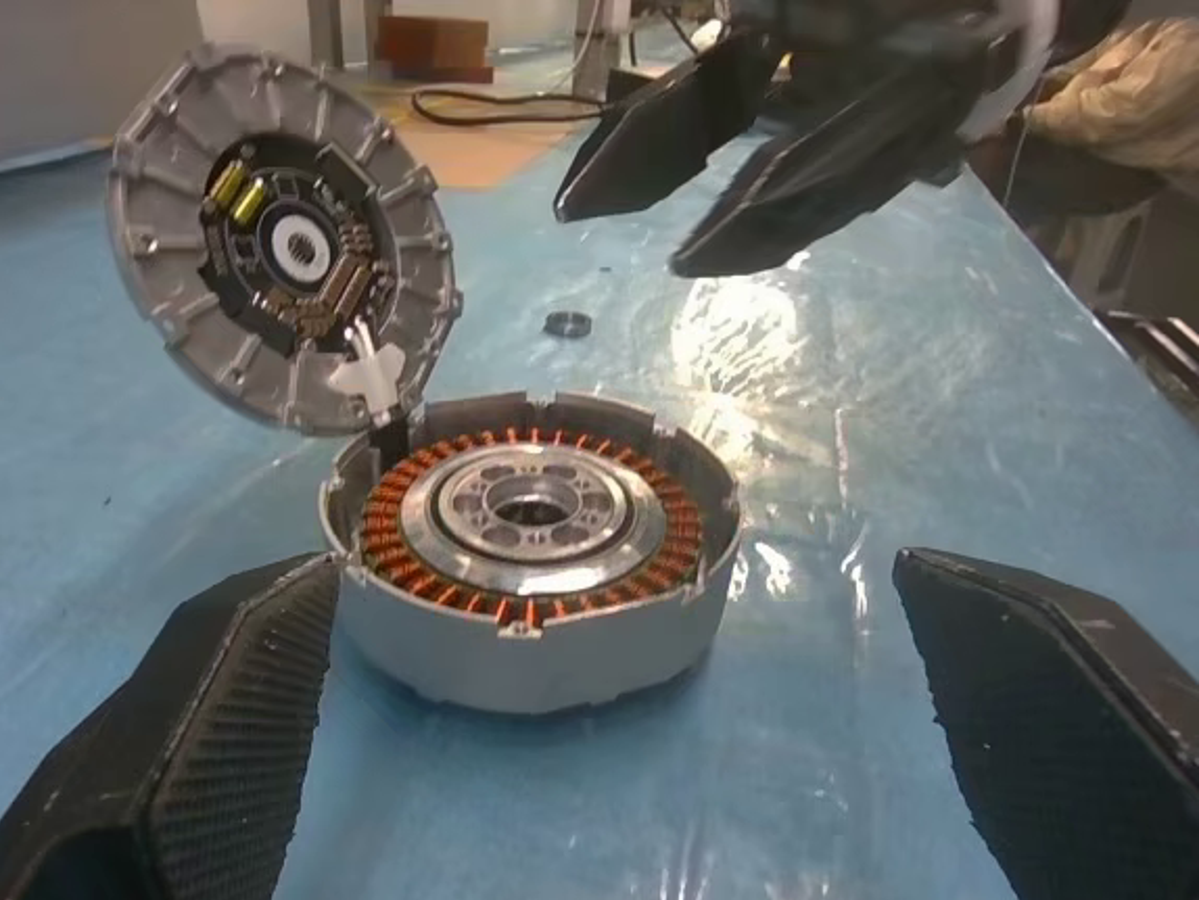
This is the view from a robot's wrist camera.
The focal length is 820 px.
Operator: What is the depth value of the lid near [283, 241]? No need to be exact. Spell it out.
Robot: eight inches
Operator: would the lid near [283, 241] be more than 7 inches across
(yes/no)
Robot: no
